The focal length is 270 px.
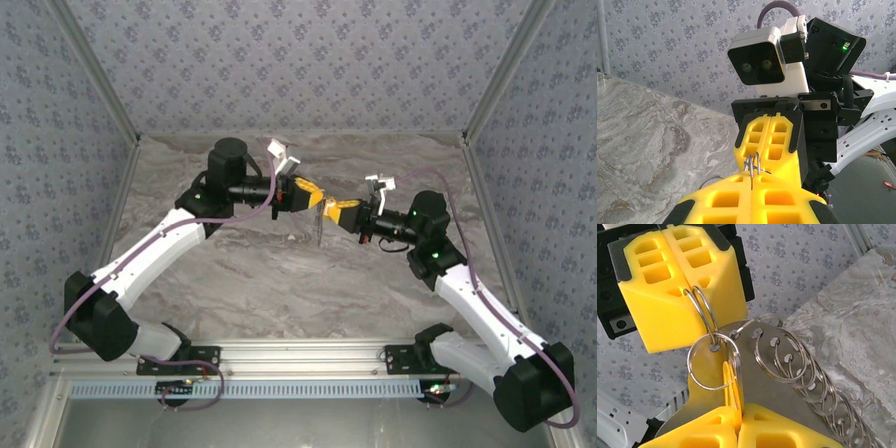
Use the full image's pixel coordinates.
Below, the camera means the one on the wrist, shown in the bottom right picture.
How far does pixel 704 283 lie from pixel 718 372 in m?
0.04

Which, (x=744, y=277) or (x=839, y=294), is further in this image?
(x=839, y=294)

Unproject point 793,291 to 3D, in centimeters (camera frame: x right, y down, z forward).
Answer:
(14.8, -14.2, 84.0)

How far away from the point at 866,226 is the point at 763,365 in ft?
2.82

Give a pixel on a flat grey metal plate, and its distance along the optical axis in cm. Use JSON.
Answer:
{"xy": [777, 394], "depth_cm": 10.6}

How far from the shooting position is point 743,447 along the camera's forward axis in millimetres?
67

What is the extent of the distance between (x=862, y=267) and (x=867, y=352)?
0.35 m

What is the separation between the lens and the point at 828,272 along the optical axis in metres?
0.86

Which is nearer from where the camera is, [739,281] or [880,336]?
[739,281]

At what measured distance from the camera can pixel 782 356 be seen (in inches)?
4.18

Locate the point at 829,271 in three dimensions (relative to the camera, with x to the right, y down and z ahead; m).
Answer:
(0.269, -0.209, 0.858)

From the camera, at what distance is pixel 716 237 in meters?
0.12

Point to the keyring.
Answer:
[698,307]

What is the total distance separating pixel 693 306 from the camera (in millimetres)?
93

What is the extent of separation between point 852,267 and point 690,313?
0.80 metres

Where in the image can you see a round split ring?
(711, 362)

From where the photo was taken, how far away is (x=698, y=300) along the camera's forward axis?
0.309 ft

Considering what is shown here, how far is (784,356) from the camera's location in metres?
0.11

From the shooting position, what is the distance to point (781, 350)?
0.346ft

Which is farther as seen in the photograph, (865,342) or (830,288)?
(830,288)
